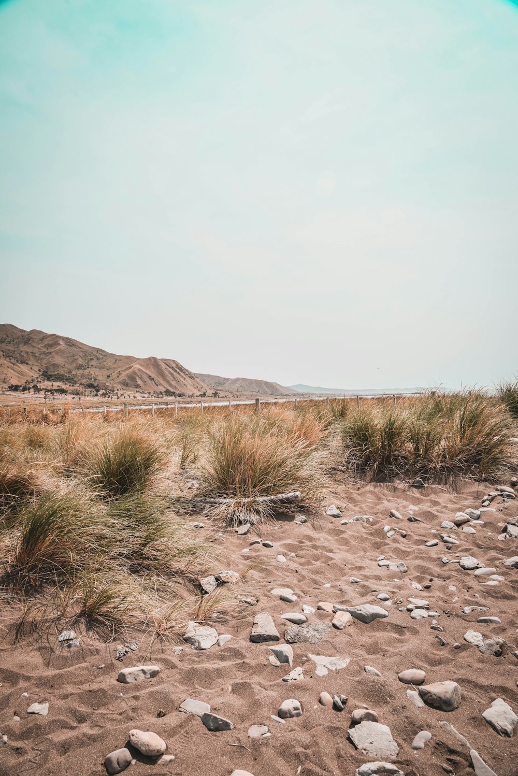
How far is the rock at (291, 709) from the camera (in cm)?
184.6
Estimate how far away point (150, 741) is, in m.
1.615
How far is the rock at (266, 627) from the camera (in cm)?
246.5
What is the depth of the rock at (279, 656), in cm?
228.3
